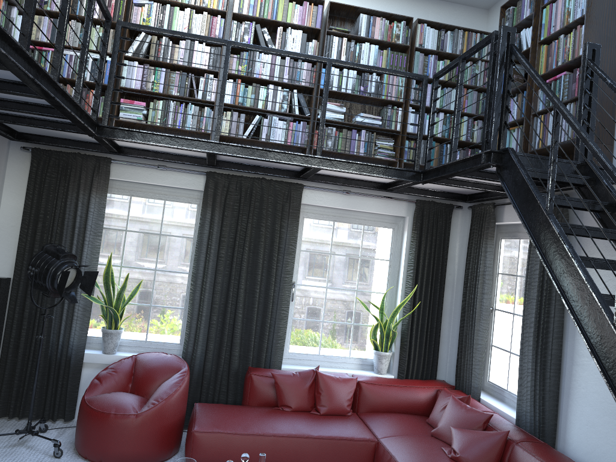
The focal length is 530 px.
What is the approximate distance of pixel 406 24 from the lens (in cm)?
542

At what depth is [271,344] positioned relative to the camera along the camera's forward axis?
16.6 feet

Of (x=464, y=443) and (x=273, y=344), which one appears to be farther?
(x=273, y=344)

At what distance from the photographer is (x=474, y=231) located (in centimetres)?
516

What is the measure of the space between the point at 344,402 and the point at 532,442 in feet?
5.07

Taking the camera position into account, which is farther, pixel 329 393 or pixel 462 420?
pixel 329 393

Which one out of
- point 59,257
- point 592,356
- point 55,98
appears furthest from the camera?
point 59,257

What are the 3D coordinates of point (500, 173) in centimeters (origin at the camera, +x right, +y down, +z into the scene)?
(123, -23, 341)

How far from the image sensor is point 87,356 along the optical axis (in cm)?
480

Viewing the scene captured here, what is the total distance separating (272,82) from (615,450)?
3908 millimetres

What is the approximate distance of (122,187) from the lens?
5.09 metres

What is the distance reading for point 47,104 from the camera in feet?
11.4

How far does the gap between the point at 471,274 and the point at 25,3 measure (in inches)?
166

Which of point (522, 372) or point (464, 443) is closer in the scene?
point (464, 443)

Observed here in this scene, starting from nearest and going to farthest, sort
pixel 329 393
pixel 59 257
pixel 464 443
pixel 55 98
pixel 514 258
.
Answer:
1. pixel 55 98
2. pixel 464 443
3. pixel 59 257
4. pixel 329 393
5. pixel 514 258

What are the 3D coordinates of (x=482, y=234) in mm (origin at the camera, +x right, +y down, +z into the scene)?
(1641, 237, 5006)

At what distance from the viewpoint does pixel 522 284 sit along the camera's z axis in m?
4.73

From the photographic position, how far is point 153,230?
16.9 ft

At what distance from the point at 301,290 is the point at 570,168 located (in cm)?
282

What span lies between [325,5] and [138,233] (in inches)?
116

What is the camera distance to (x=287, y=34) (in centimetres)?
505

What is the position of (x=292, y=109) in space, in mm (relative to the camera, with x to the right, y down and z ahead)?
(-151, -945, 5043)

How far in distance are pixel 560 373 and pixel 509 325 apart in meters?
0.98
